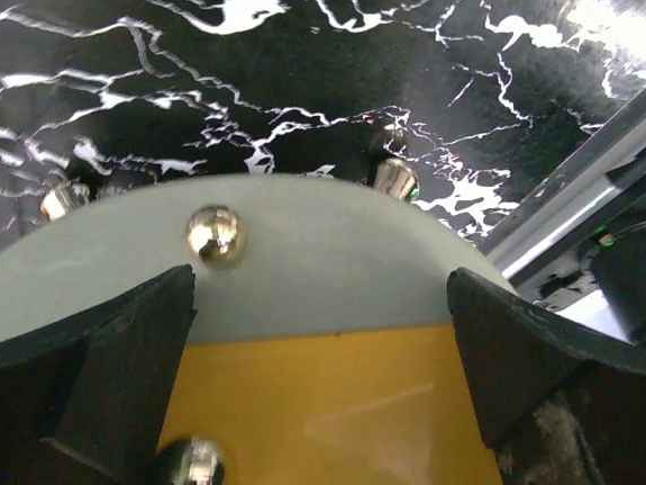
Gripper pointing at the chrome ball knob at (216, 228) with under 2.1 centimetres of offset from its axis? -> No
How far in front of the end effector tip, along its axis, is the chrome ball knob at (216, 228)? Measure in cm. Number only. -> 1.3
